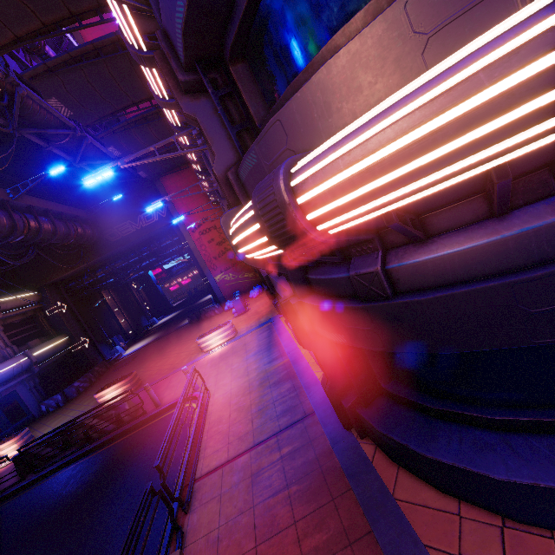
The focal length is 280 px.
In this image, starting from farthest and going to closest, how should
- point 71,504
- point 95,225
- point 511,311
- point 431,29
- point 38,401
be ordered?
point 95,225, point 38,401, point 71,504, point 511,311, point 431,29

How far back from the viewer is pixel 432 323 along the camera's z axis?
2834mm

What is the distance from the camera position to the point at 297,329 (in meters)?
5.29

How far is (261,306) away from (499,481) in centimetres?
1697

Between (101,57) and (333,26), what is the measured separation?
1081cm

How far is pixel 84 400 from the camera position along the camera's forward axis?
61.1 ft

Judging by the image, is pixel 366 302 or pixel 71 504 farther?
pixel 71 504

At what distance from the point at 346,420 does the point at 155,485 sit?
550 cm

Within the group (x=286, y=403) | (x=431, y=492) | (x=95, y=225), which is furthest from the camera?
(x=95, y=225)

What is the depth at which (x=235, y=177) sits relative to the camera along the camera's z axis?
4.52m

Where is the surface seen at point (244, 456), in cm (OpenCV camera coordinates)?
(-75, 413, 639)

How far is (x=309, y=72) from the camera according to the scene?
307 centimetres

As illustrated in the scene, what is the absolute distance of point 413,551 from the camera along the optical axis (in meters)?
3.42

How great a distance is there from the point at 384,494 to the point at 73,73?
50.1 ft

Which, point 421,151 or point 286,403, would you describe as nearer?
point 421,151

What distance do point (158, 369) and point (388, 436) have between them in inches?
624

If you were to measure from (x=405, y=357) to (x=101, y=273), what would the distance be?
104 feet

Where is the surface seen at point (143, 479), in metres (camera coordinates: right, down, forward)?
(-3.74, 5.63, 7.75)

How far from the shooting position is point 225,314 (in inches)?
914

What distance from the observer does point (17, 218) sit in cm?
1555

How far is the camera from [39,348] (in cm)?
2184

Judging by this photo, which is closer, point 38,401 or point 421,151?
point 421,151

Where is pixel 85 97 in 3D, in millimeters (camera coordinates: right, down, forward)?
(-7933, -7432, 11461)
